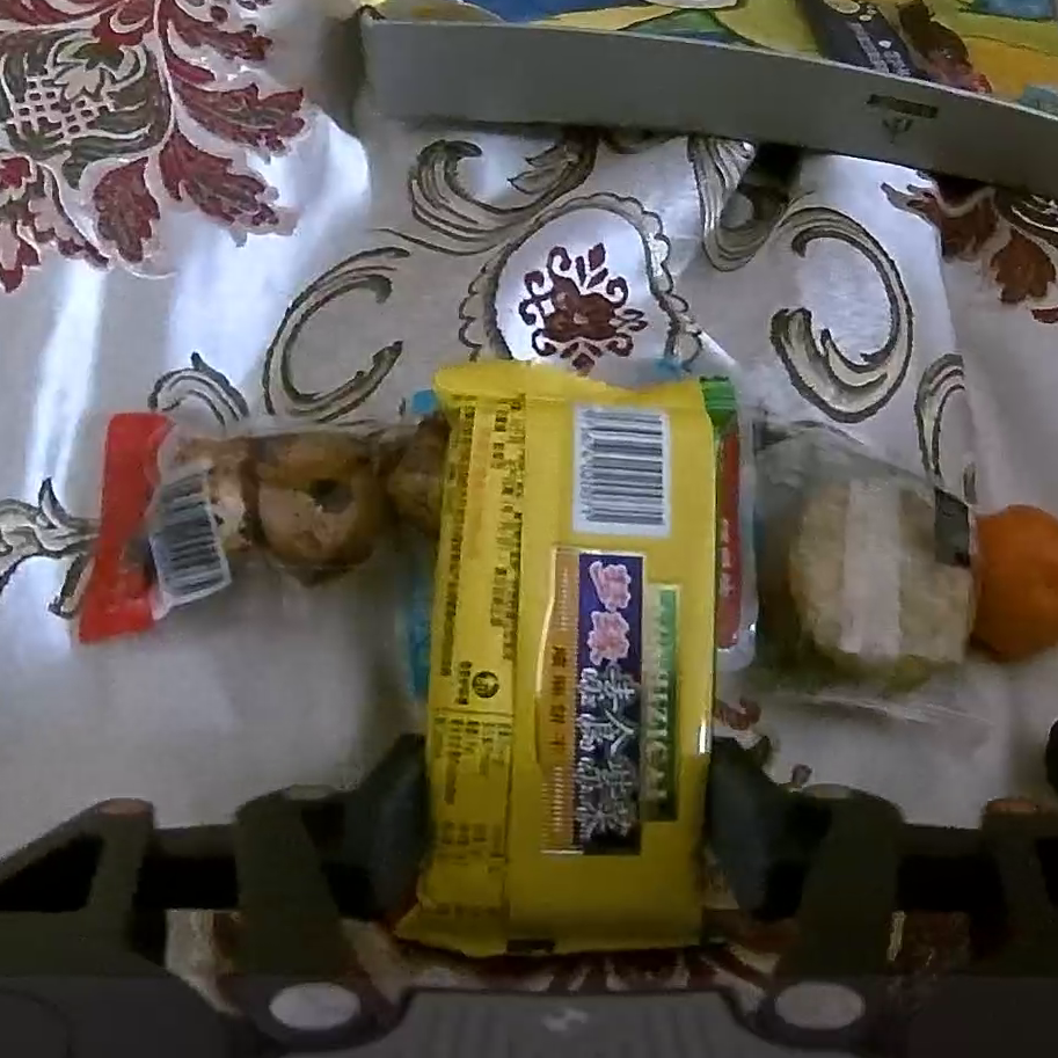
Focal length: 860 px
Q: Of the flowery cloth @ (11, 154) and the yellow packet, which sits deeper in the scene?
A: The flowery cloth lies farther out.
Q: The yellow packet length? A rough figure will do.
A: Probably 103mm.
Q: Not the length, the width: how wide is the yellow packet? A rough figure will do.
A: The yellow packet: about 49mm.
